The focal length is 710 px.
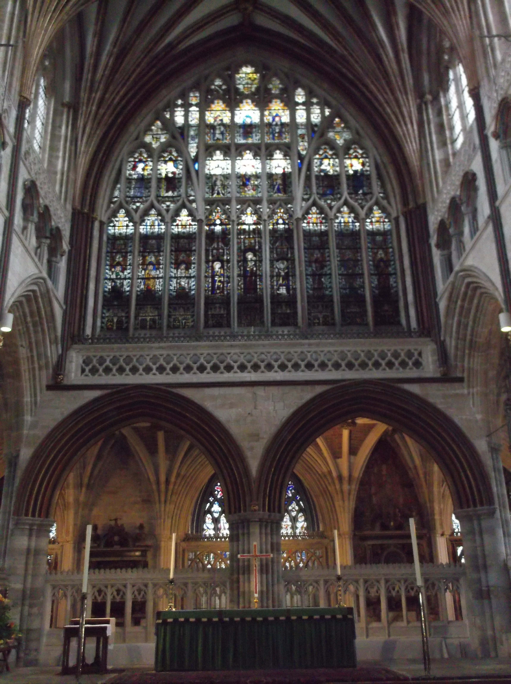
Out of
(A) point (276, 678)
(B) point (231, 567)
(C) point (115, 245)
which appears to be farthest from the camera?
(C) point (115, 245)

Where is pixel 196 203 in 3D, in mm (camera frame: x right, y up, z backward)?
(-1497, 3496, -18062)

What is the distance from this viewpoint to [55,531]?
2059 centimetres

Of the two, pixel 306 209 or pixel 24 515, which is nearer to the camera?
pixel 24 515

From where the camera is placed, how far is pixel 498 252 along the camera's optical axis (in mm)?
12047

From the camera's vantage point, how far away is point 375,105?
18406 mm

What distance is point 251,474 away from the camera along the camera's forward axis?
559 inches

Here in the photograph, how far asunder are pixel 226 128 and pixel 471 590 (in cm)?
1297

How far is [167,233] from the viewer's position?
1773 cm

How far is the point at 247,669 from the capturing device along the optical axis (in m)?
9.31

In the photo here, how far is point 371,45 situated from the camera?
59.4ft

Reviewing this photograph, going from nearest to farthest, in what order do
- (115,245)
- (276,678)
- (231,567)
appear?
(276,678), (231,567), (115,245)

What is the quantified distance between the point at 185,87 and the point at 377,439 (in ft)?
36.2

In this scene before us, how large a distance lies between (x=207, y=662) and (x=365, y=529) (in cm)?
1104

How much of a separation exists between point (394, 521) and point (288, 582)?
6.46 m

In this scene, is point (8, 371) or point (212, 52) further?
point (212, 52)

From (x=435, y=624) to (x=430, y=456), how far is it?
11.7ft

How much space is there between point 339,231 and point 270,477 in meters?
6.90

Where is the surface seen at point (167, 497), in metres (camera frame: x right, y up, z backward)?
(-2.46, -4.34, -19.89)

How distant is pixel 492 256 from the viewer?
12703 mm

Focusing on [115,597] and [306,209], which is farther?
[306,209]

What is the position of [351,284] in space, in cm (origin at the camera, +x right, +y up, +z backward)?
(235, 140, -1741)

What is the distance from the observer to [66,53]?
17.1 m
